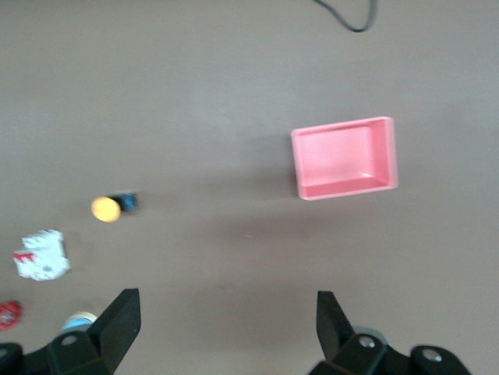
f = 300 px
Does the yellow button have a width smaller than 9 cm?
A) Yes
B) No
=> A
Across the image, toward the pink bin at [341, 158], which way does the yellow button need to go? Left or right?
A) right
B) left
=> A
